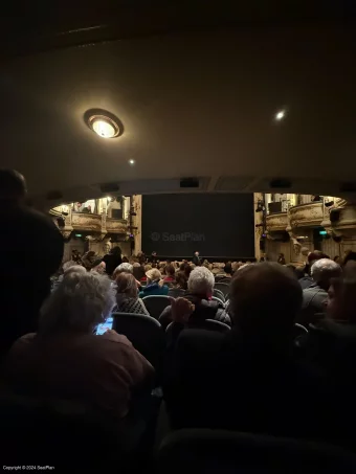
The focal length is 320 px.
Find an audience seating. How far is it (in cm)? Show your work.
Position in the image: (204, 325)
Opposite edges: (167, 326), (229, 326)
Size in pixels = 229 - 167 = 62 px
Real size ≈ 48.2 cm
Depth = focal length × real size / size in pixels = 320 × 48.2 / 62 = 248.8 cm
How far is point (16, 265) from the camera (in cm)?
171.4
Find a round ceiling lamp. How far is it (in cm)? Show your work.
Position in the image: (104, 123)
Opposite edges: (85, 113), (121, 133)
Size in pixels = √((121 - 85)² + (133 - 113)²) = 41 px
Real size ≈ 44.1 cm
Depth = focal length × real size / size in pixels = 320 × 44.1 / 41 = 344.2 cm
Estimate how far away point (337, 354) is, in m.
1.561
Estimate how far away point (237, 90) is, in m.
2.867
